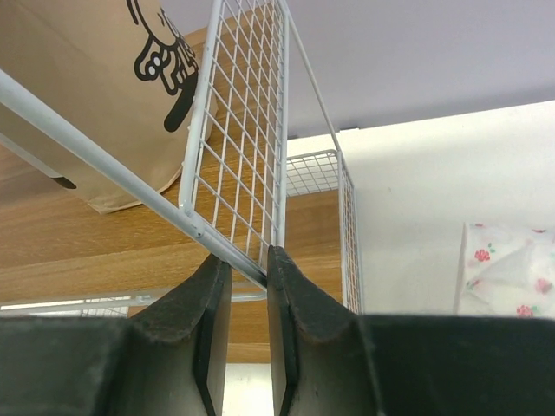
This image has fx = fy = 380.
### Point (449, 144) from point (151, 393), distance in mm? Format: JSON
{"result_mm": 456}

### Could you figure out which of point (206, 264) and point (502, 338) is farther away? Format: JSON
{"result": "point (206, 264)"}

### the camera and point (551, 75) more than 840 mm apart? Format: JSON
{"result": false}

### I wonder if point (449, 144) is further away from the camera than point (169, 173). Format: JSON
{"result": true}

### Depth-wise, which is further back, point (282, 159) or point (151, 393)? Format: JSON
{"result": "point (282, 159)"}

### Point (551, 75) to point (206, 264), how far in mm? Format: JSON
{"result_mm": 442}

